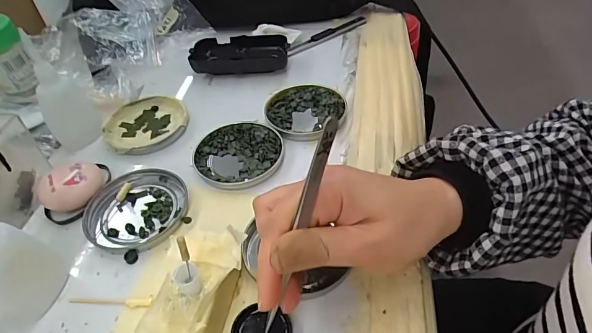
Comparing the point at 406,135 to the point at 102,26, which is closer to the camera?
the point at 406,135

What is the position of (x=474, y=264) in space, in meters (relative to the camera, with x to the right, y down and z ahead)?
(0.111, 0.061, 0.246)

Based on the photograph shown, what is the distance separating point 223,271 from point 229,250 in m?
0.014

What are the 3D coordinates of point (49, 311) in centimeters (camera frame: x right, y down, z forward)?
(-16.5, 9.7, 26.4)

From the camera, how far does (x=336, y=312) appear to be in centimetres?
25.0

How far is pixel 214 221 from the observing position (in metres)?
0.308

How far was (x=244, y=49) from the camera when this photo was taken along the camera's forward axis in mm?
469

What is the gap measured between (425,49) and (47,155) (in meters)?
0.494

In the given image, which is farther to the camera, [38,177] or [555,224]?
[38,177]

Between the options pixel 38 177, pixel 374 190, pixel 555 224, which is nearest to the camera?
pixel 374 190

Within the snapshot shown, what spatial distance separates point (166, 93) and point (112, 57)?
8.4 centimetres

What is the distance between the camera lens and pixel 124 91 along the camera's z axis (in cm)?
41.2

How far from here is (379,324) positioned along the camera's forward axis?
9.51 inches

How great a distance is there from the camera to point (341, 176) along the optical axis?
0.224m

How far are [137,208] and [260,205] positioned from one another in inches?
5.05

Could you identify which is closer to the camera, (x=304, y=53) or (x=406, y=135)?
(x=406, y=135)

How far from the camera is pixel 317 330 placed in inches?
9.53

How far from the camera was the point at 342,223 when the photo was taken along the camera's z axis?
0.724 ft

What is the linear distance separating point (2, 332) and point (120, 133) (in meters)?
0.198

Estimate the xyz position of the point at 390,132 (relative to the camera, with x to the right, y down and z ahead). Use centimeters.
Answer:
(8.4, -3.0, 35.2)

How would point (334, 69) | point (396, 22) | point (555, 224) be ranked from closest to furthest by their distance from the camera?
1. point (555, 224)
2. point (334, 69)
3. point (396, 22)

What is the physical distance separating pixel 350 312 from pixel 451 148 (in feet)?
0.408

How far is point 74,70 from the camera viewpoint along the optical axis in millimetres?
480
